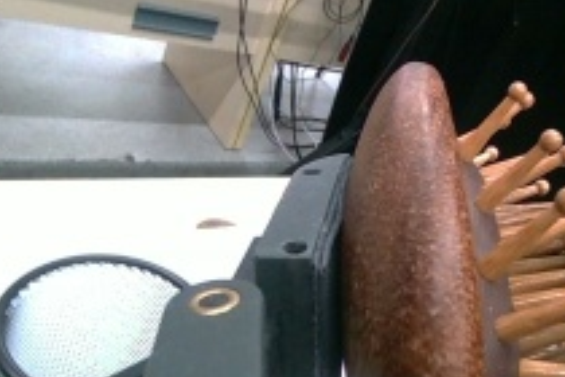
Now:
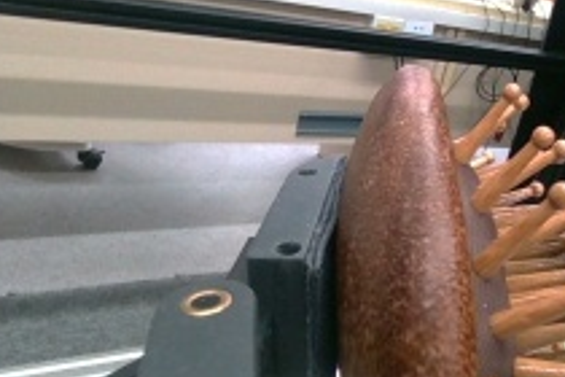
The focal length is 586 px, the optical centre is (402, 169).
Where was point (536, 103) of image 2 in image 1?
[373, 22]
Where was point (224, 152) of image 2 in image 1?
[54, 45]
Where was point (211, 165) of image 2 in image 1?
[37, 57]
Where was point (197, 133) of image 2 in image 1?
[18, 9]
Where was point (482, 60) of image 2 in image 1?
out of view
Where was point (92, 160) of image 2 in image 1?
out of view
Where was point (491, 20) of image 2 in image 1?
out of view
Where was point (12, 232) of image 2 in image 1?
out of view
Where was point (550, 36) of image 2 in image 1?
out of view
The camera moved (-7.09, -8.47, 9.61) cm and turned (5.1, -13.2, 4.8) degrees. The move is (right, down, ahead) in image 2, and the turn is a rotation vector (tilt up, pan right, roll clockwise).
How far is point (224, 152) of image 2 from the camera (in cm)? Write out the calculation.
Same point in image 1: (54, 45)
Lens distortion: small
With the camera's turn undone = (54, 45) rotated by (-5.1, 13.2, -4.8) degrees = (214, 129)
Shift in y = 129 - 152 = -23 px
Pixels from centre = 129 - 169 = -40 px
Depth = (focal length * move down - pixels from centre * move ahead) / shift = (586 * (-8.47) - (-40) * 9.61) / (-23) = (-4963.42 - (-384.4)) / (-23) = -4579.02 / (-23) = 199.1 cm
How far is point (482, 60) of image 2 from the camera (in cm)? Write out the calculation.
Same point in image 1: out of view, so can't triangulate
Depth by eye: about 118.6 cm
